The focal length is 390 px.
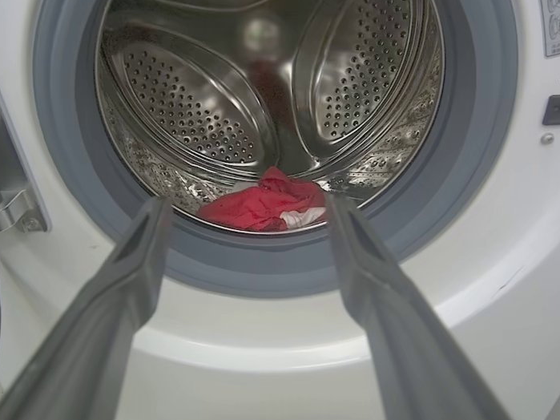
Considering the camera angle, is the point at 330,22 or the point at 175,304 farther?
the point at 330,22

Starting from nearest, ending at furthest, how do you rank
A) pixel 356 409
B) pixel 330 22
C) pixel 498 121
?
pixel 498 121 < pixel 356 409 < pixel 330 22

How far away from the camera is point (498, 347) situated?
15.76 inches

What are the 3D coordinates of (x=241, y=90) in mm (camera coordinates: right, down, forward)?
(-65, -199, 645)

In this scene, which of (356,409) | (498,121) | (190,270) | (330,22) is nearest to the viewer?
(498,121)

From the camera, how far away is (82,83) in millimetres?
276

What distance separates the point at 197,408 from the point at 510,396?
1.130ft

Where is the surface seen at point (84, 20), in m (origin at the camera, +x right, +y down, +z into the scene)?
(-0.127, -0.123, 0.241)

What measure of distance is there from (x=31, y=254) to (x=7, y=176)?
79mm

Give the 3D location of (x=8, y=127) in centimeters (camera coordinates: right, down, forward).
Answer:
(-19.9, -6.0, 27.2)

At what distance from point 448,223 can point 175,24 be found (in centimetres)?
48.6

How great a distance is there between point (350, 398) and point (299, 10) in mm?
529

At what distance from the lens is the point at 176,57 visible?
61.3 centimetres

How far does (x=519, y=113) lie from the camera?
28.8cm

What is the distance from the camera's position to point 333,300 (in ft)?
1.265

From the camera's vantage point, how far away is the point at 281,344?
41.2 cm

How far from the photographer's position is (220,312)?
38.9 centimetres

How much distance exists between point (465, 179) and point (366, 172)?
14.04 inches

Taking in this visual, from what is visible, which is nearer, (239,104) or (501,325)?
(501,325)

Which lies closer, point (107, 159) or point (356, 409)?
point (107, 159)

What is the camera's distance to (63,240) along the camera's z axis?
1.100ft

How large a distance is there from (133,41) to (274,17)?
22.8 cm

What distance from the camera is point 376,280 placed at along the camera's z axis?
0.249 feet
